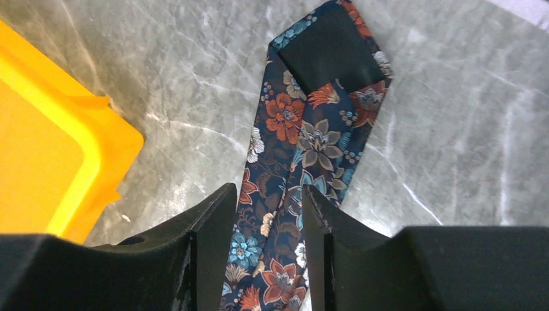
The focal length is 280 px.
Input: how far left-right is the yellow tray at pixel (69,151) relative to the hand
Output: 16.7 centimetres to the left
Input: Forward gap along the gripper's pointing direction between gripper tips and the yellow tray?
Output: 6.6 centimetres
